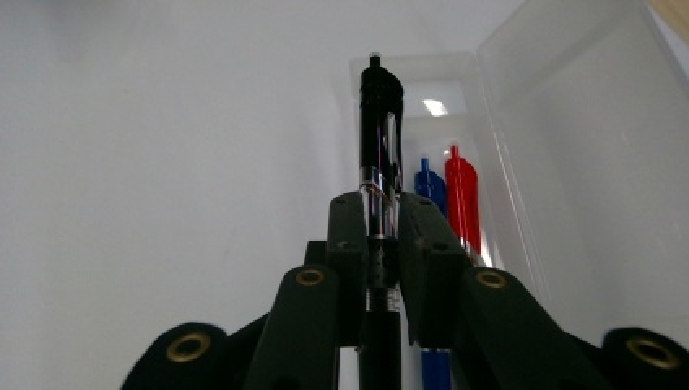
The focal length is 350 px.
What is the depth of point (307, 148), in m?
0.203
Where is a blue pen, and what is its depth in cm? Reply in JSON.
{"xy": [429, 184], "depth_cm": 18.3}
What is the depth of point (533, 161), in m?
0.171
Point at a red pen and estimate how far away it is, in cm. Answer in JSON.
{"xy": [460, 173], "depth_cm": 18.4}
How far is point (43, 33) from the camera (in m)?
0.241
